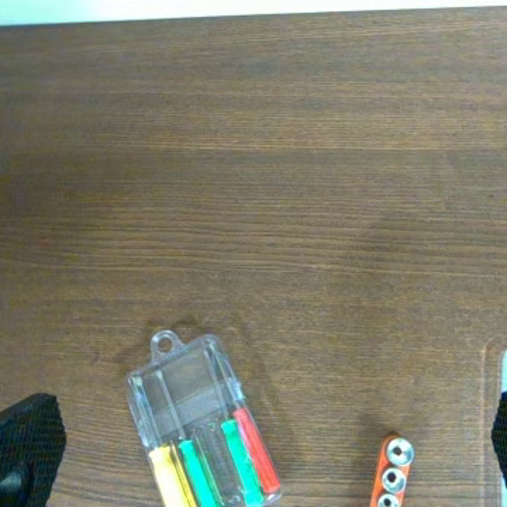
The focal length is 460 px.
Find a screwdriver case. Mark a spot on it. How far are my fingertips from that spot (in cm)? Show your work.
Where the fingertips would meet: at (276, 417), depth ≈ 9.5 cm
Screwdriver case: at (210, 459), depth ≈ 29.8 cm
Ahead = object depth - fingertip depth = 29.8 - 9.5 = 20.3 cm
Right of the fingertips ≈ -4.5 cm
Down from the fingertips ≈ 10.0 cm
Straight-line distance = sqrt(ahead^2 + right^2 + down^2) = sqrt(20.3^2 + (-4.5)^2 + 10.0^2) = 23.1 cm
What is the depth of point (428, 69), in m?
0.391
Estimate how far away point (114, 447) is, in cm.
31.3
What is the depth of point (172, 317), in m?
0.340
